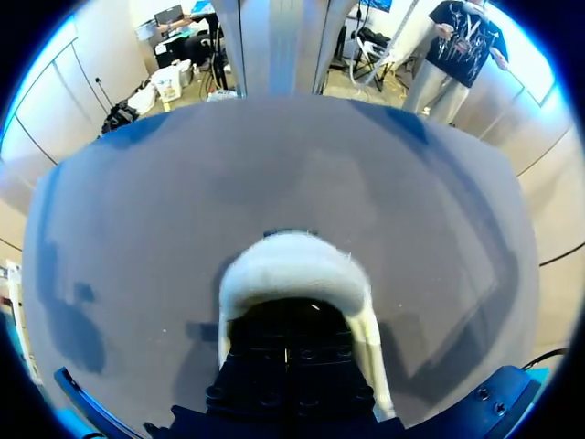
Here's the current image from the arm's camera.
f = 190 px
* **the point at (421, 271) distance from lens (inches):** 6.6
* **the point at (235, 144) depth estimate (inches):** 8.1
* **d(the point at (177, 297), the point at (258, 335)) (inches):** 4.6
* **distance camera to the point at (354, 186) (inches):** 7.7
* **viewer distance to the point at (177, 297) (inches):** 5.7
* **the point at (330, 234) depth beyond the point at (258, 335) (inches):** 4.0
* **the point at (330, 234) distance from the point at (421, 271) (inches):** 4.4
